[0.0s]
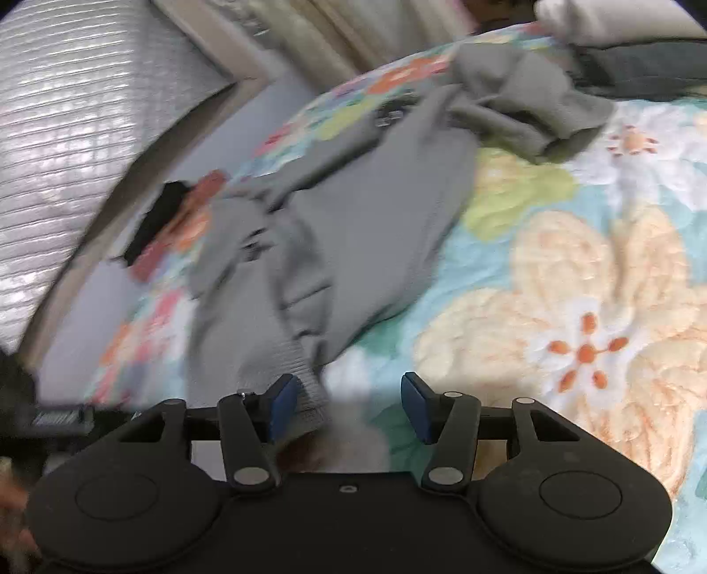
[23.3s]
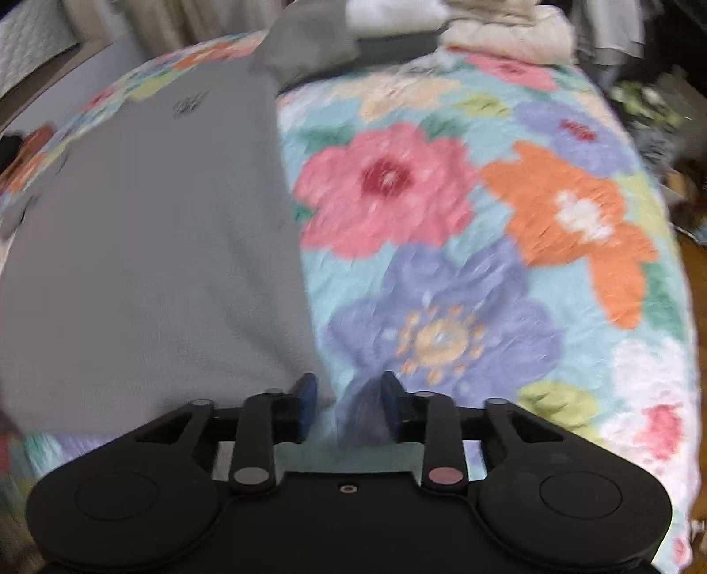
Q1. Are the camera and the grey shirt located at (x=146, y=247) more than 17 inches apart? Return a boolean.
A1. false

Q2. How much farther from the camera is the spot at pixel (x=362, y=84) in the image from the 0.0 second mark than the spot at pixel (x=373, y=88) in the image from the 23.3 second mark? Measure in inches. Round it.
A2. 13 inches

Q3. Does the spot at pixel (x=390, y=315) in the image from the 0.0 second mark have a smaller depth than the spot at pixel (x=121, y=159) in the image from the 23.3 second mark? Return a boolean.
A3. true

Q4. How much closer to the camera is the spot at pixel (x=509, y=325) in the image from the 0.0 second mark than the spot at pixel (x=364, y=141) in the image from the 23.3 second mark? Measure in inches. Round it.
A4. 5 inches

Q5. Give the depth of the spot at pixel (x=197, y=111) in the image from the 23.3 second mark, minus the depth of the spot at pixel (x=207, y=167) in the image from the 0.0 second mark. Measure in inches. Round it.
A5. -29 inches

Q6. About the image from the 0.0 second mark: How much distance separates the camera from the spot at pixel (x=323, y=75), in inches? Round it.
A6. 42 inches

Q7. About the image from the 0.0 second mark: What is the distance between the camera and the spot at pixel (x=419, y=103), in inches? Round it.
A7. 11 inches

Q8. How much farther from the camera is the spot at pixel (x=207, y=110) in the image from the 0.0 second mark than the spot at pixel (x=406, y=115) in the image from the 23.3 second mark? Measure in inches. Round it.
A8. 30 inches

